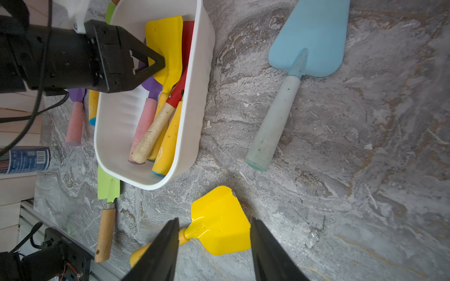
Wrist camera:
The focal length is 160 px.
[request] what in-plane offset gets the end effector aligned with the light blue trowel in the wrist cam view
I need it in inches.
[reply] 4.0 to the right and 3.6 up
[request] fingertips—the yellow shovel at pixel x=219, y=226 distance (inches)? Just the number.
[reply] 5.1
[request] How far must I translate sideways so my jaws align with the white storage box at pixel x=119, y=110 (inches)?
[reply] 6.3 to the left
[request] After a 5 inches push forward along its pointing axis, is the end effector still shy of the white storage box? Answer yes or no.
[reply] Yes
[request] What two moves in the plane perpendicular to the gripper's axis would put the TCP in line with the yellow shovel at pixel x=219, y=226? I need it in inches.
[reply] 0.1 to the right and 4.1 down
